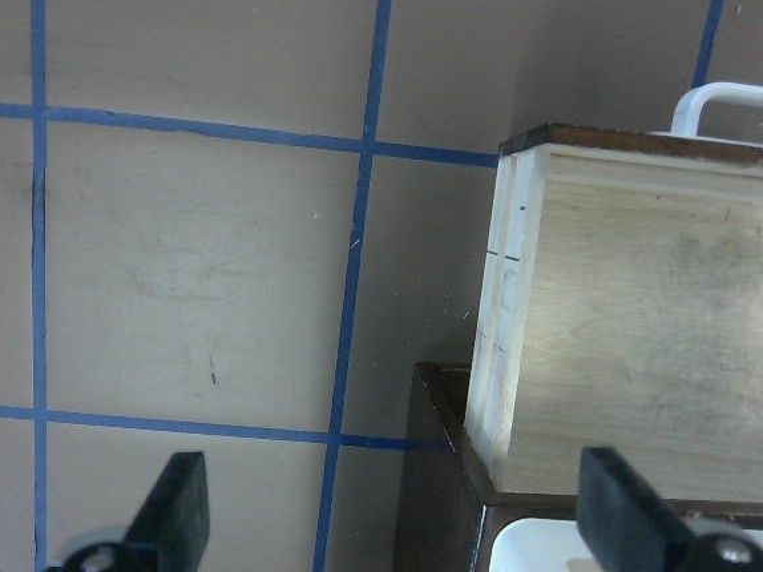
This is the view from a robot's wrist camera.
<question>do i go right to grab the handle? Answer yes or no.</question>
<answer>yes</answer>
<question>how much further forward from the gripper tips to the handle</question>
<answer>about 0.190 meters</answer>
